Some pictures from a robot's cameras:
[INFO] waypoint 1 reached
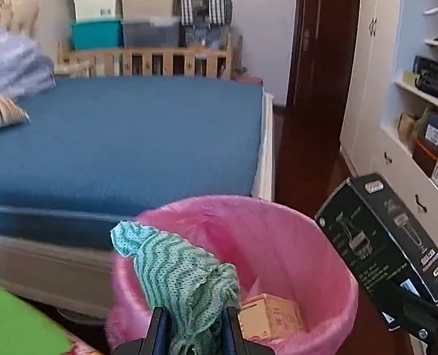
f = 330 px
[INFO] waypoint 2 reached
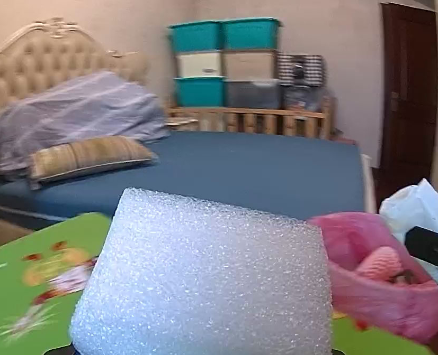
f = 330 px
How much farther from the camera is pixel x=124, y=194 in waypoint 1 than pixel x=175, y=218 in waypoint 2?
2.0 feet
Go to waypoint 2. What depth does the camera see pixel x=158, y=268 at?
around 0.3 feet
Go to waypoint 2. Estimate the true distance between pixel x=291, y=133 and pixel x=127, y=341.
around 10.6 feet
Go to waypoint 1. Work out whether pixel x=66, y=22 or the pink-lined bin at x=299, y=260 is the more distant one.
pixel x=66, y=22
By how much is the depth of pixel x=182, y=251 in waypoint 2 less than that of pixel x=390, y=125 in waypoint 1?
5.4 feet
